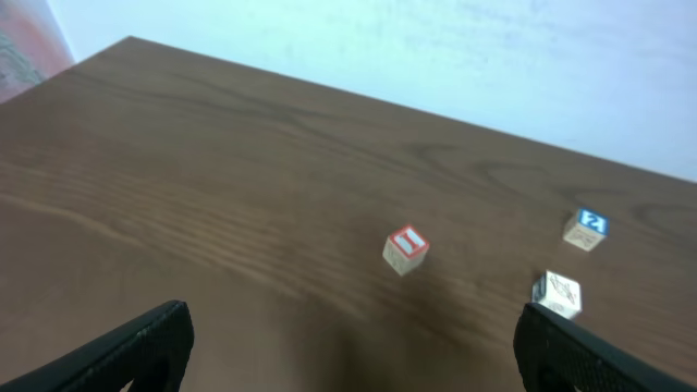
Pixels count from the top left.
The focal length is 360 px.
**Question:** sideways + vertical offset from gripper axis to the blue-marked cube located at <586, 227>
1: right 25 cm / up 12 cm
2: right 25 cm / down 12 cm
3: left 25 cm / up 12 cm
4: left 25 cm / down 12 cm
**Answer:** 2

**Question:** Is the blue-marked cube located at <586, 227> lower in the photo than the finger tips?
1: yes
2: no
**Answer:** 2

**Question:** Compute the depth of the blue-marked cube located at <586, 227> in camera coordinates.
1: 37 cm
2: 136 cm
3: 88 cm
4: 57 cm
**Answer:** 1

